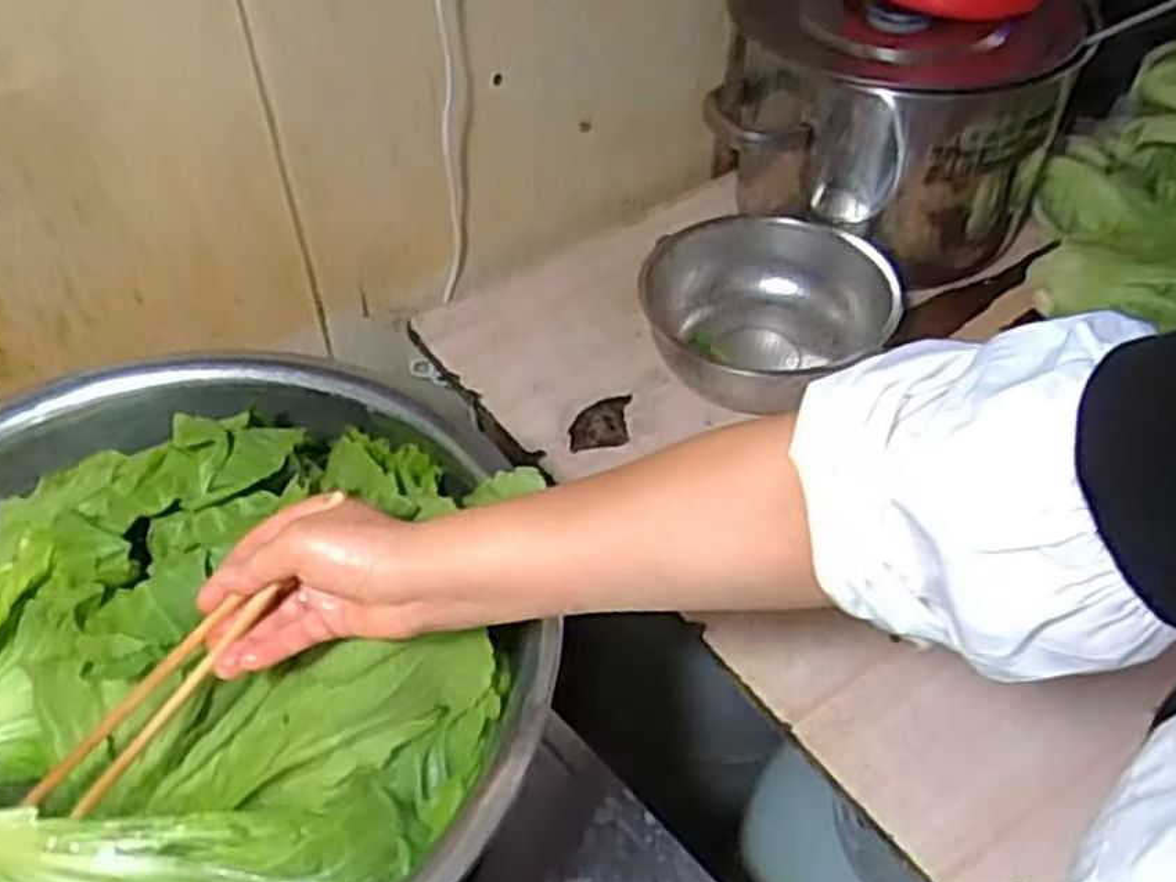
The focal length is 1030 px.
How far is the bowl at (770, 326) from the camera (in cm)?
94.6
